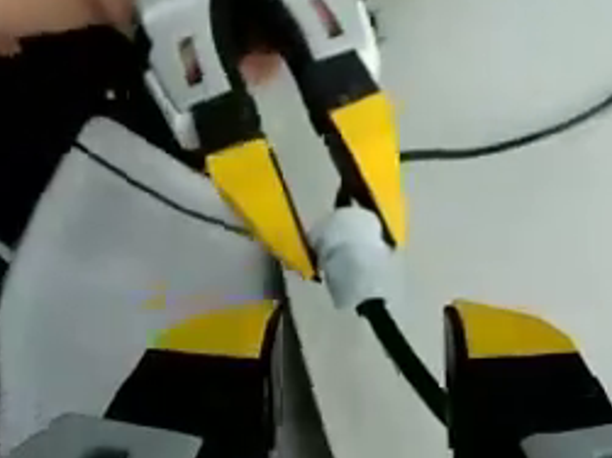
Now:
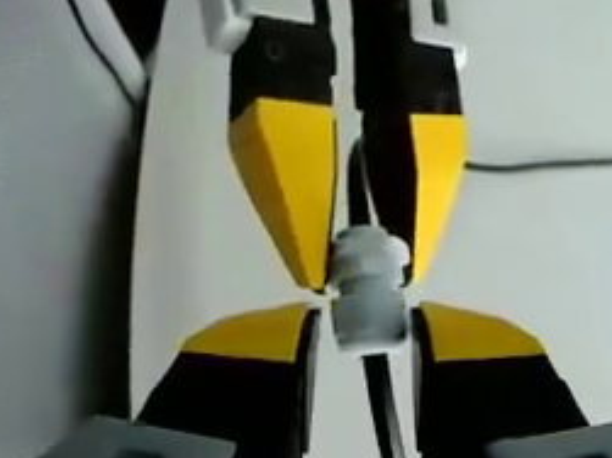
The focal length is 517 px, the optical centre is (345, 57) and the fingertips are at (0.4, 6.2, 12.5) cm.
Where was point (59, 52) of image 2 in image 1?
[162, 229]
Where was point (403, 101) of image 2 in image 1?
[323, 107]
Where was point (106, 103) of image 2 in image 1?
[237, 252]
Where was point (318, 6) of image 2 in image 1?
[231, 76]
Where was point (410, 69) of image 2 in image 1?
[318, 83]
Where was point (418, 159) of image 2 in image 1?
[348, 142]
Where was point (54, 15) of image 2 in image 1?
[140, 204]
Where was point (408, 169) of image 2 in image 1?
[347, 153]
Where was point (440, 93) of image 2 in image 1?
[350, 87]
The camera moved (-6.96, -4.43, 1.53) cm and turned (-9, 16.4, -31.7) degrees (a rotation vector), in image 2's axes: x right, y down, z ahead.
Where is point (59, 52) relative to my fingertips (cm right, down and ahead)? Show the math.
In image 1: (162, 229)
Lens distortion: too large to triangulate
Estimated depth ≈ 28.9 cm
Right of the camera ≈ -17.9 cm
Down from the camera ≈ -0.3 cm
Offset = (right, down, depth) - fingertips = (-17.9, -0.3, 28.9) - (0.4, 6.2, 12.5) = (-18.3, -6.5, 16.4) cm
Between the fingers? no
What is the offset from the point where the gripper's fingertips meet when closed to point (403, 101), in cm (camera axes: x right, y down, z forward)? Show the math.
In image 1: (323, 107)
Lens distortion: small
With the camera's turn undone = (323, 107) rotated by (9, -16.4, 31.7) degrees = (174, -32)
Disparity in x = 174 - 403 = -229 px
Pixels from centre = 174 - 345 = -171 px
Depth = (focal length × move right - pixels from centre × move ahead) / disparity = (517 × (-6.96) - (-171) × 1.53) / (-229) = (-3598.32 - (-261.63)) / (-229) = -3336.69 / (-229) = 14.6 cm
Right of the camera = (x - centre x) × depth / focal length = (403 - 345) × 14.6 / 517 = 1.6 cm
Down from the camera = (y - centre y) × depth / focal length = (101 - 57) × 14.6 / 517 = 1.2 cm
Offset = (right, down, depth) - fingertips = (1.6, 1.2, 14.6) - (0.4, 6.2, 12.5) = (1.2, -5.0, 2.1) cm
Between the fingers? no
